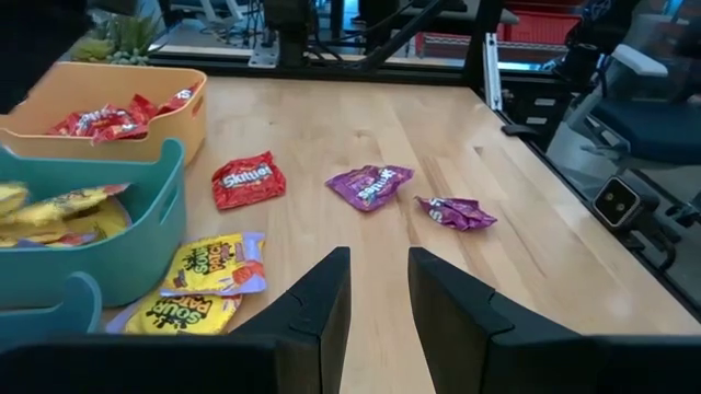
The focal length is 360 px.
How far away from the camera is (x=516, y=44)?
306.8 centimetres

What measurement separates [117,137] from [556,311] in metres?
0.443

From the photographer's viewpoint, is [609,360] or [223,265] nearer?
[609,360]

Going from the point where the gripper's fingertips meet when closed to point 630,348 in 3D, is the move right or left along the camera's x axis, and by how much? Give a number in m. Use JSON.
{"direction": "right", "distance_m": 0.017}

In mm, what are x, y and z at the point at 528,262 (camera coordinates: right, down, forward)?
(170, 60, 344)

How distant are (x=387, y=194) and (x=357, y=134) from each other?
0.162 metres

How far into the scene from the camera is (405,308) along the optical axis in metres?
0.290

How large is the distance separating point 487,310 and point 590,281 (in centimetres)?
33.5

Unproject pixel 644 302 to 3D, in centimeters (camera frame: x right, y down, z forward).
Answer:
(26.2, 9.2, 31.6)

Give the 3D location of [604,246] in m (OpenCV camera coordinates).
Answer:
(0.265, 0.049, 0.372)

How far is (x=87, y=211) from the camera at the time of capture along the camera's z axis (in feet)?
0.999

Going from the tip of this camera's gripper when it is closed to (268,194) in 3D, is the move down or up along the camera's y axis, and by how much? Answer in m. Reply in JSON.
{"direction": "up", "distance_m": 0.026}

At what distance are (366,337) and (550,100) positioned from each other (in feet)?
2.423

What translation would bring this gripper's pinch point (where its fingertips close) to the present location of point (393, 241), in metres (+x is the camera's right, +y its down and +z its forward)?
(0.030, 0.021, 0.243)

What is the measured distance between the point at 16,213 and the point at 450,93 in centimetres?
66.0

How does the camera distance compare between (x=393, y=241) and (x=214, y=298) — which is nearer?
(x=214, y=298)

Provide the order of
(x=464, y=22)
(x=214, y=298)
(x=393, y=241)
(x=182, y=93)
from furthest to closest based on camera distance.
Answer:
(x=464, y=22) > (x=182, y=93) > (x=393, y=241) > (x=214, y=298)

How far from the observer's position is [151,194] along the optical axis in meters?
0.341

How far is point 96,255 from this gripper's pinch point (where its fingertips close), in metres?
0.199

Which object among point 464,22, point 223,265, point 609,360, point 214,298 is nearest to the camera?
point 609,360

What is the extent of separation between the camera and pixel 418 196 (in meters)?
0.416

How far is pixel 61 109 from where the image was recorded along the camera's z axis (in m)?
0.446

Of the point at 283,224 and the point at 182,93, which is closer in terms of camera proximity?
the point at 283,224

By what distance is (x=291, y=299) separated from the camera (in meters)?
0.070

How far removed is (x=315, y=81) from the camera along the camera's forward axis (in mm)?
682

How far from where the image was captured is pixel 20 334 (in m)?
0.207

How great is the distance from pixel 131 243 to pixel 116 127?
195mm
